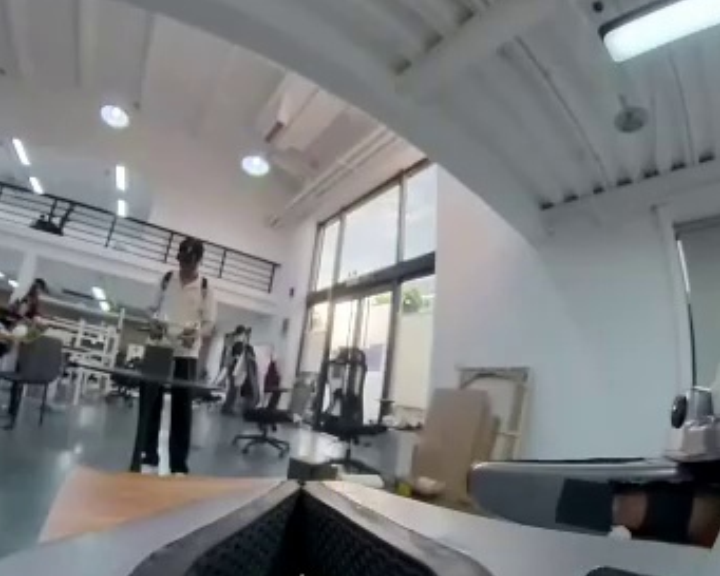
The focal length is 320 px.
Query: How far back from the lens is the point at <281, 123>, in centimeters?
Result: 472.0 cm
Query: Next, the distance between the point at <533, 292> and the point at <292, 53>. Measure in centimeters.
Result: 266.5 cm
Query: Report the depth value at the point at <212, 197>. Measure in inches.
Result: 245.9 in
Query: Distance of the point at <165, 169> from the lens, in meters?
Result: 5.581 m
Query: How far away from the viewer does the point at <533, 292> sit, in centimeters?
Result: 287.2 cm
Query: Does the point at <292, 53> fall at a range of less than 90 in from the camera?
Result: yes
